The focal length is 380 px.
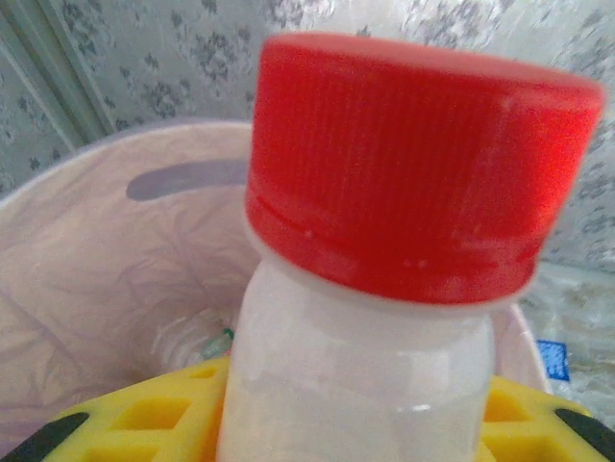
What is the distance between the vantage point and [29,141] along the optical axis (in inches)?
13.18

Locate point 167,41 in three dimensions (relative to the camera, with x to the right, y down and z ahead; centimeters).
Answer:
(-11.9, -15.6, 30.8)

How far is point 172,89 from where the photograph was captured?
0.353 meters

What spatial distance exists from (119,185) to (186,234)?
7.4cm

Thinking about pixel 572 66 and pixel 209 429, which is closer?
pixel 209 429

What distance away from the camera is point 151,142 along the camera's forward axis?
19.2 cm

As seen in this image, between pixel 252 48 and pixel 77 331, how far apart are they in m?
0.244

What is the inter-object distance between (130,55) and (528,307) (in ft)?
1.802

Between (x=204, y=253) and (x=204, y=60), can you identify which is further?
(x=204, y=60)

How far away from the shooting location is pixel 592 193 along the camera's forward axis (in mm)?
410

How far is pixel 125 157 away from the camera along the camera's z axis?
19.0 cm

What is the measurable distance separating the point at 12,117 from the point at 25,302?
20.6 centimetres

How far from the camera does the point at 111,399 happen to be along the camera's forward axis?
6.7 cm

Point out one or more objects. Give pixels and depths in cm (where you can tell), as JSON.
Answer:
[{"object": "red cap", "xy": [413, 163]}, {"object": "bottle", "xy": [356, 386], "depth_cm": 5.0}]

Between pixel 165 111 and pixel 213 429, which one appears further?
pixel 165 111

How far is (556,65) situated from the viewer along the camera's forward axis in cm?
28.2

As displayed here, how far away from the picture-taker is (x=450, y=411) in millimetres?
51

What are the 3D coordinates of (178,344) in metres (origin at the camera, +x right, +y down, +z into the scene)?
(-0.113, 0.095, 0.316)
